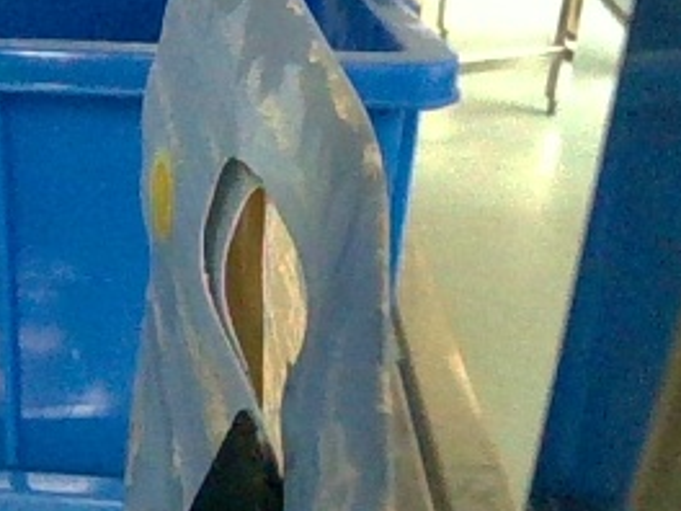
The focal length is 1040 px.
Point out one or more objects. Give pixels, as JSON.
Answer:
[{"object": "flower gift bag", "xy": [282, 341]}]

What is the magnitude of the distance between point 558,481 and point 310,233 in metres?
0.173

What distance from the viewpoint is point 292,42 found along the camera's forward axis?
0.321 ft

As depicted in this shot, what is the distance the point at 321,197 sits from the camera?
0.085 m

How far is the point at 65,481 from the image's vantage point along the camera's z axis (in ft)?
1.190

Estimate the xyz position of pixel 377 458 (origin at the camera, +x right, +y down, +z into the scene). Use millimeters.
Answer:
(2, 15, 77)

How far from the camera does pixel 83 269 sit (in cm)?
33.8

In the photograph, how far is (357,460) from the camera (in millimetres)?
78

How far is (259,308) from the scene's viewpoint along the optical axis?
0.112m

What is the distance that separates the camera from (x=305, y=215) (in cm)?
8.8

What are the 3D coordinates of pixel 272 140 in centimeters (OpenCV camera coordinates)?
(-0.7, -1.1, 9.7)

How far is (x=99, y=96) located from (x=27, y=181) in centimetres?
3.9

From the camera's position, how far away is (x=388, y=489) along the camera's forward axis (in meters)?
0.076
